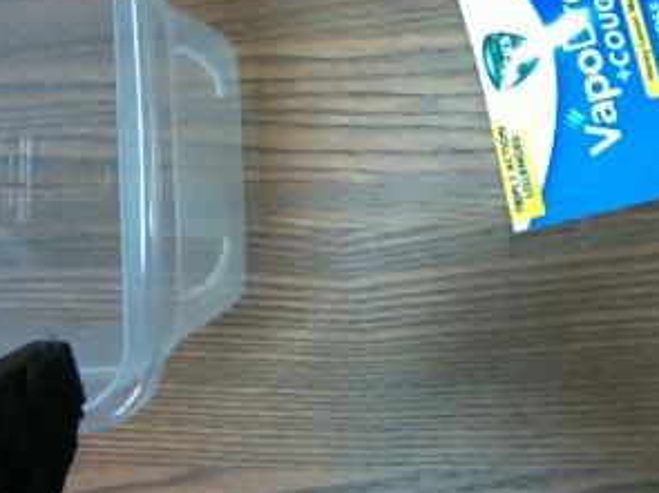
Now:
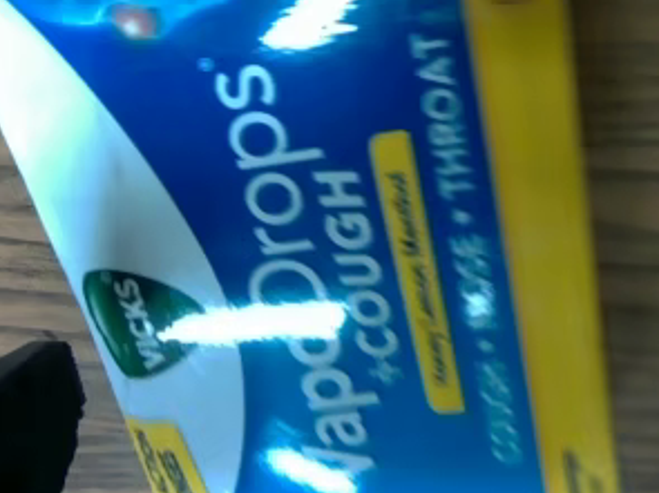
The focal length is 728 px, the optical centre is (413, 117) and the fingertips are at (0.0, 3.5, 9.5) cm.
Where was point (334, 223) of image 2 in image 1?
[597, 0]
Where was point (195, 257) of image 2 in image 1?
[536, 22]
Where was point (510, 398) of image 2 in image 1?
out of view
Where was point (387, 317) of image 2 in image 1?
[623, 44]
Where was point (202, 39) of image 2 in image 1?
out of view
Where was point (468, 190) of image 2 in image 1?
out of view
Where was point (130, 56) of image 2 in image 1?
out of view
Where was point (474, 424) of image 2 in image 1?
out of view
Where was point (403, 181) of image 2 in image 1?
out of view
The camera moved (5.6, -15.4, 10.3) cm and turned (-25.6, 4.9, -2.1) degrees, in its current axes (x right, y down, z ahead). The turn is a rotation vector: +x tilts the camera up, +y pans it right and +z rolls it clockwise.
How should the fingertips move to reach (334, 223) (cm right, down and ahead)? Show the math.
Match in image 1: (597, 0)
Lens distortion: small
Corrected for the turn = (597, 0) rotated by (25.6, -4.9, 2.1) degrees = (572, -373)
Shift in y = -373 - 223 = -596 px
Pixels from centre = -373 - 117 = -490 px
Depth = (focal length * move down - pixels from centre * move ahead) / shift = (728 * (-15.4) - (-490) * 10.3) / (-596) = (-11211.2 - (-5047)) / (-596) = -6164.2 / (-596) = 10.3 cm
Right of the camera = (x - centre x) * depth / focal length = (334 - 413) * 10.3 / 728 = -1.1 cm
Down from the camera = (y - centre y) * depth / focal length = (223 - 117) * 10.3 / 728 = 1.5 cm
Offset = (right, down, depth) - fingertips = (-1.1, 1.5, 10.3) - (0.0, 3.5, 9.5) = (-1.1, -2.0, 0.8) cm
Between the fingers? no
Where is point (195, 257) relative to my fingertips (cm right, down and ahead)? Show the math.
Match in image 1: (536, 22)
Lens distortion: small
Corrected for the turn = (536, 22) rotated by (25.6, -4.9, 2.1) degrees = (499, -348)
Shift in y = -348 - 257 = -605 px
Pixels from centre = -348 - 117 = -465 px
Depth = (focal length * move down - pixels from centre * move ahead) / shift = (728 * (-15.4) - (-465) * 10.3) / (-605) = (-11211.2 - (-4789.5)) / (-605) = -6421.7 / (-605) = 10.6 cm
Right of the camera = (x - centre x) * depth / focal length = (195 - 413) * 10.6 / 728 = -3.2 cm
Down from the camera = (y - centre y) * depth / focal length = (257 - 117) * 10.6 / 728 = 2.0 cm
Offset = (right, down, depth) - fingertips = (-3.2, 2.0, 10.6) - (0.0, 3.5, 9.5) = (-3.2, -1.5, 1.1) cm
Between the fingers? no
